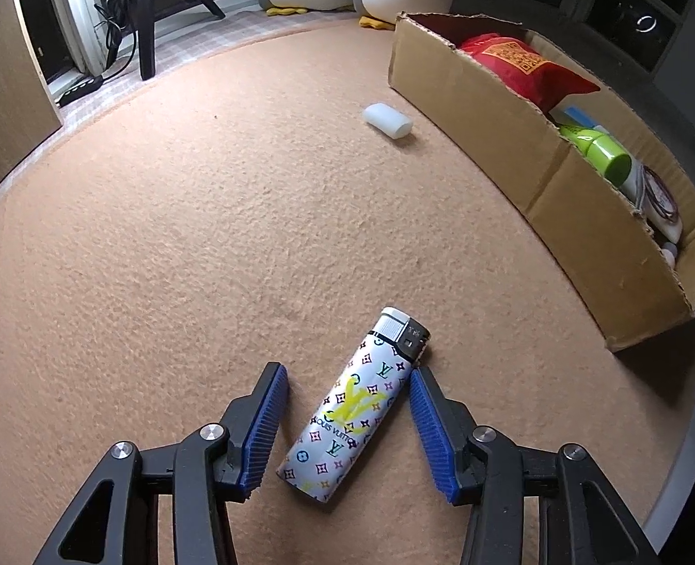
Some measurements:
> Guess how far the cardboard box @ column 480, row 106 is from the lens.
Approximately 151 millimeters.
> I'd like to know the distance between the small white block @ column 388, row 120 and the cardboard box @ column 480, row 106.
Approximately 59 millimeters.
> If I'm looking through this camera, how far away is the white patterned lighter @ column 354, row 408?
Approximately 109 millimeters.
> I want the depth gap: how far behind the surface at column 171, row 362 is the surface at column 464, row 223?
Approximately 40 millimeters.
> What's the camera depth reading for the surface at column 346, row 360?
Approximately 130 millimeters.
